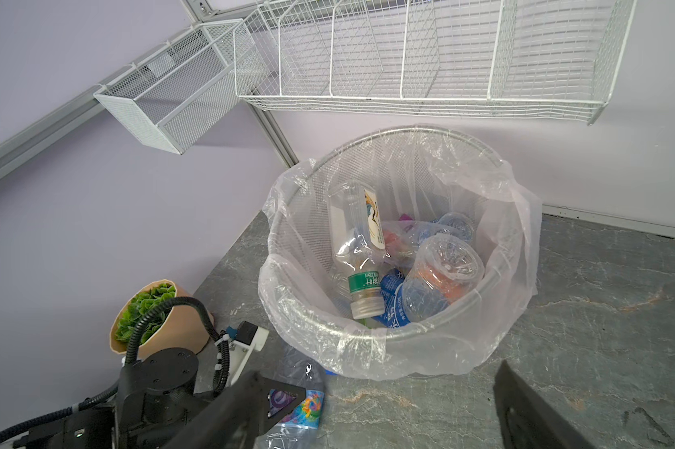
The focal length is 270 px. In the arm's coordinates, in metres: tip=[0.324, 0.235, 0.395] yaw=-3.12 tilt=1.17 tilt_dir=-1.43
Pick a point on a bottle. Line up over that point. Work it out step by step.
Bottle: at (353, 209)
Going straight down, the gripper lands at: (446, 445)
Gap right in the image ≈ -0.067 m
Gap up in the image ≈ 0.224 m
Image right, in the arm's axes = (cos(yaw), sin(yaw)) = (cos(-3.12), sin(-3.12)) = (-1.000, -0.022)
Image up, in the arm's axes = (-sin(yaw), cos(yaw)) = (0.022, -1.000)
Move = gap right × image right + gap up × image up = -0.067 × (-1.000, -0.022) + 0.224 × (0.022, -1.000) = (0.072, -0.223) m
Goal = tip + move = (0.324, 0.235) + (0.072, -0.223) = (0.396, 0.012) m
Distance to move = √(0.072² + (-0.223)²) = 0.234 m
Lined up already (within 0.02 m)? 0.234 ≥ 0.02, so no
